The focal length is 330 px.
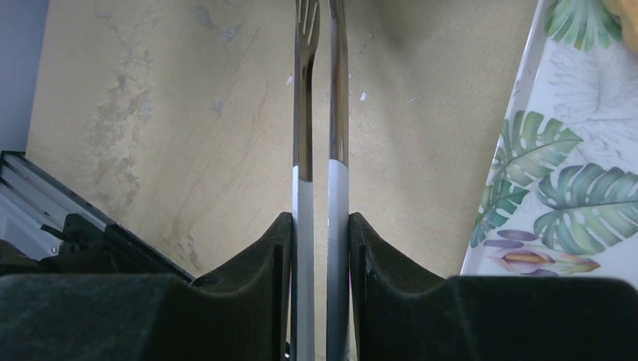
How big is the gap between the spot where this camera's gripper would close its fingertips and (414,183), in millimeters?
120

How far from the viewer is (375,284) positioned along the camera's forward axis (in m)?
0.073

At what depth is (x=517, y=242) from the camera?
21.4cm

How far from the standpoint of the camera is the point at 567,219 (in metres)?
0.201

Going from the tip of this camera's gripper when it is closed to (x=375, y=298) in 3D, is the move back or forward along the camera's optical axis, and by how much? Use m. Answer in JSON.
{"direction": "back", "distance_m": 0.086}

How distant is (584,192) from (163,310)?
0.788 ft

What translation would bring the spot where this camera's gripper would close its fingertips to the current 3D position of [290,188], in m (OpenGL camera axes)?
(-0.029, 0.013, -0.142)

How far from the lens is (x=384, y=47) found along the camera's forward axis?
252 mm

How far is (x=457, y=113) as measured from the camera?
231mm

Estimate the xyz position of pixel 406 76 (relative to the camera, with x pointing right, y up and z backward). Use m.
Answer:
(0.062, 0.082, -0.245)

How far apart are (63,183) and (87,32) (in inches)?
8.02

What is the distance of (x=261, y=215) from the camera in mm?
305

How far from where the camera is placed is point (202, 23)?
32.7cm

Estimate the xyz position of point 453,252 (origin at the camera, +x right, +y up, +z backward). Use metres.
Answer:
(0.093, -0.049, -0.236)

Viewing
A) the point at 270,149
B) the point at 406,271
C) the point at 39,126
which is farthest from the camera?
the point at 39,126

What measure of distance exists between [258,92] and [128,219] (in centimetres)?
23.2

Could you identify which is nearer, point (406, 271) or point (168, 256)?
point (406, 271)

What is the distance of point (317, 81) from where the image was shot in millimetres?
276

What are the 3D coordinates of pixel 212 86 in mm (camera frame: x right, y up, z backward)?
(-113, 98, -325)

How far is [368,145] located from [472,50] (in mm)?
100

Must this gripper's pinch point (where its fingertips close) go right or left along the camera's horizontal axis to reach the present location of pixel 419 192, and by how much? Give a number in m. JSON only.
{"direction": "right", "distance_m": 0.072}

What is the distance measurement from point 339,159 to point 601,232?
17.6cm

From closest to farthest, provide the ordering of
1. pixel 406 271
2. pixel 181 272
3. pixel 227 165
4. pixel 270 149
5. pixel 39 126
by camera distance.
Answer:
pixel 406 271, pixel 270 149, pixel 227 165, pixel 181 272, pixel 39 126

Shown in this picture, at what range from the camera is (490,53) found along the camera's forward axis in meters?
0.221

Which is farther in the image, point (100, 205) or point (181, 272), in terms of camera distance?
point (100, 205)

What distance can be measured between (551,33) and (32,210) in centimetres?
64.8

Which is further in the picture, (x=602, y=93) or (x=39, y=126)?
(x=39, y=126)
